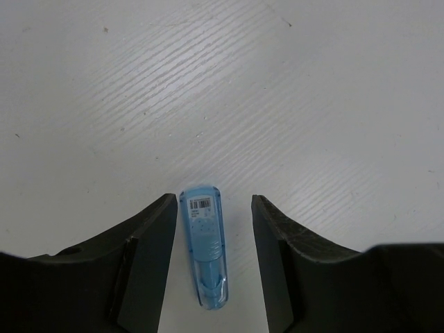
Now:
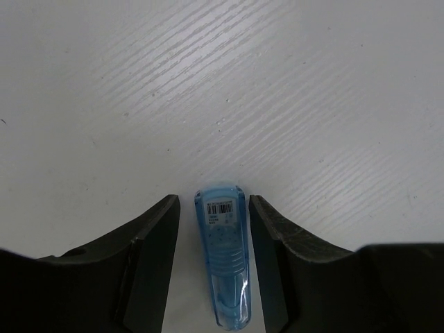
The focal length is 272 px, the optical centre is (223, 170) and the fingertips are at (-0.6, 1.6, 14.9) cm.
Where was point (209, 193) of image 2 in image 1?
[191, 192]
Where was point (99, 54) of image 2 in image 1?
[100, 81]
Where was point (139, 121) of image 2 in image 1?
[133, 134]
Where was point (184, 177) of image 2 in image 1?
[170, 180]
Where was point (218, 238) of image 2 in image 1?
[199, 229]
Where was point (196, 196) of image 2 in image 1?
[181, 195]
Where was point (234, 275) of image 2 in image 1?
[212, 260]
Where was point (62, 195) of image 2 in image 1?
[66, 197]
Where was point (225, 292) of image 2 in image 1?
[205, 275]
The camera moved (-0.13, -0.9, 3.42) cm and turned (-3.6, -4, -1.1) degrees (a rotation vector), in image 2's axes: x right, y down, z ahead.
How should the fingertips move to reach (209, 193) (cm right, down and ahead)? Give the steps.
Same point in image 1: (191, 192)
Lens distortion: small
Corrected for the turn = (191, 192) rotated by (3.6, 4, 1.1) degrees = (210, 174)
Disparity in y = 174 - 193 = -19 px
Pixels from centre = 174 - 170 = 4 px
Depth = (focal length × move down - pixels from centre × move ahead) / disparity = (272 × (-0.9) - 4 × 3.42) / (-19) = (-244.8 - 13.68) / (-19) = -258.48 / (-19) = 13.6 cm
Right of the camera = (x - centre x) × depth / focal length = (209 - 223) × 13.6 / 272 = -0.7 cm
Down from the camera = (y - centre y) × depth / focal length = (193 - 170) × 13.6 / 272 = 1.2 cm
Offset = (right, down, depth) - fingertips = (-0.7, 1.2, 13.6) - (-0.6, 1.6, 14.9) = (-0.1, -0.4, -1.3) cm
Is that point where the fingertips would close? maybe
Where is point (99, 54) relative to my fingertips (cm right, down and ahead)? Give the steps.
Same point in image 1: (100, 81)
Lens distortion: small
Corrected for the turn = (100, 81) rotated by (3.6, 4, 1.1) degrees = (122, 62)
Disparity in x = 122 - 99 = 23 px
Pixels from centre = 122 - 223 = -101 px
Depth = (focal length × move right - pixels from centre × move ahead) / disparity = (272 × (-0.13) - (-101) × 3.42) / 23 = (-35.36 - (-345.42)) / 23 = 310.06 / 23 = 13.5 cm
Right of the camera = (x - centre x) × depth / focal length = (99 - 223) × 13.5 / 272 = -6.2 cm
Down from the camera = (y - centre y) × depth / focal length = (54 - 170) × 13.5 / 272 = -5.8 cm
Offset = (right, down, depth) - fingertips = (-6.2, -5.8, 13.5) - (-0.6, 1.6, 14.9) = (-5.6, -7.4, -1.4) cm
Is that point where the fingertips would close? no
